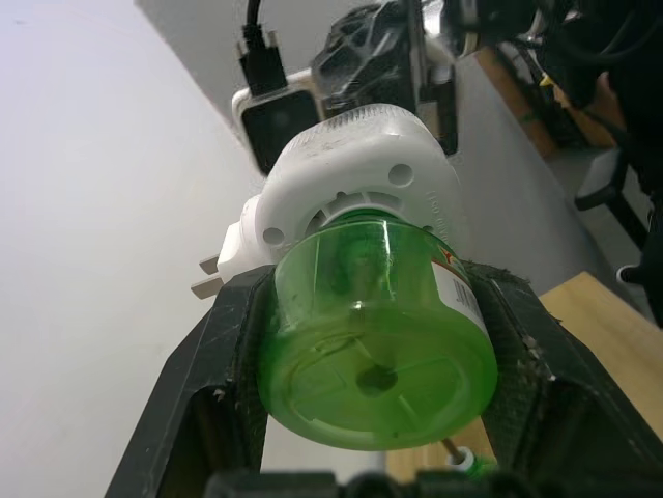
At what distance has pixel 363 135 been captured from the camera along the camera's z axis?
0.10 metres

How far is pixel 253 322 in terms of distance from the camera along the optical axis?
7.4 cm

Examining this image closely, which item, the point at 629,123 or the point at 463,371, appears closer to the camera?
the point at 463,371

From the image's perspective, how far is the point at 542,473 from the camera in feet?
0.22

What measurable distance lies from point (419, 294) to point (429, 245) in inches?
0.63

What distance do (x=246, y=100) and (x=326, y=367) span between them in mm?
159

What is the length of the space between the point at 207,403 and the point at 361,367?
27 millimetres

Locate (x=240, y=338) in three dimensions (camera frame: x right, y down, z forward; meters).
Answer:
(-0.015, 0.016, 0.070)

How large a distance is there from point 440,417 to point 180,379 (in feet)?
0.16

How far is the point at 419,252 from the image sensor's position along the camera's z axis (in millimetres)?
78

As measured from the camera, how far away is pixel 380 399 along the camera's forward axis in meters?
0.08

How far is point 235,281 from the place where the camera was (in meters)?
0.09

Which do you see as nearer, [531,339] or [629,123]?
[531,339]

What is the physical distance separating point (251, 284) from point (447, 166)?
56 millimetres

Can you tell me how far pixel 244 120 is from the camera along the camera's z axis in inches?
7.59

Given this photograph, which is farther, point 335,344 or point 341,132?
point 341,132

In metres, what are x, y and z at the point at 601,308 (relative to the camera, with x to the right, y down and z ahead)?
(0.380, 0.086, 0.561)

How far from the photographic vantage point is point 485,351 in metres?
0.07

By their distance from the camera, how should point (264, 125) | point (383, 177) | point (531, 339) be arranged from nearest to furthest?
point (531, 339) → point (383, 177) → point (264, 125)

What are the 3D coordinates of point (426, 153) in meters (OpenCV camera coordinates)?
(0.023, -0.022, 0.097)

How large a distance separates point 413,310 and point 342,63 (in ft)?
0.38

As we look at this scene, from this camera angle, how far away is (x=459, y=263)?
3.37 inches

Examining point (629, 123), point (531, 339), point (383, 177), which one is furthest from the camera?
point (629, 123)
